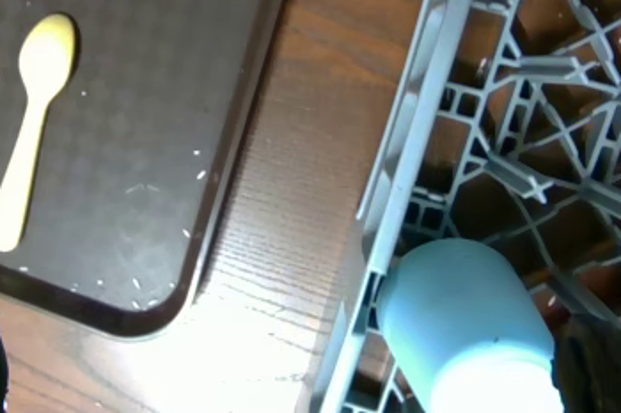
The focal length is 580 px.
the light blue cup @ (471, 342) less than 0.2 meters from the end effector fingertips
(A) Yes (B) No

A

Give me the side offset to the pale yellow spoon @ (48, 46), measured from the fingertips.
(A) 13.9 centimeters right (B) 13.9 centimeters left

B

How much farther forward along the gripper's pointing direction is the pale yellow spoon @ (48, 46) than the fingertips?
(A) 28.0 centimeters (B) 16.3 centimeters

A

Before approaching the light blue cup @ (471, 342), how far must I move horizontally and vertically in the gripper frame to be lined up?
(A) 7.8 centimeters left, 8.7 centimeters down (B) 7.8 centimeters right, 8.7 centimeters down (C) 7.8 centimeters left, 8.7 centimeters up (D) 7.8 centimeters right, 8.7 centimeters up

B

